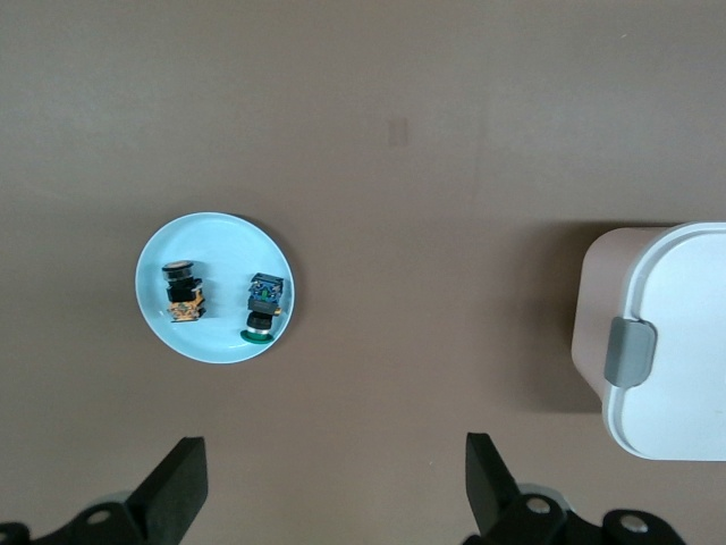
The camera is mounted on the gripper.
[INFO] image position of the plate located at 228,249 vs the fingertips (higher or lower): higher
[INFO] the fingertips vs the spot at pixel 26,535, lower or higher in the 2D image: higher
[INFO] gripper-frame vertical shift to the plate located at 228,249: up 0.064 meters
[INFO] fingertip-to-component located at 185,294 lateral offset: left 0.196 meters
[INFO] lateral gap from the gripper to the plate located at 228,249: left 0.153 meters
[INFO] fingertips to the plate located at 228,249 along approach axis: 0.359 meters
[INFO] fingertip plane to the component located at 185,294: 0.337 meters
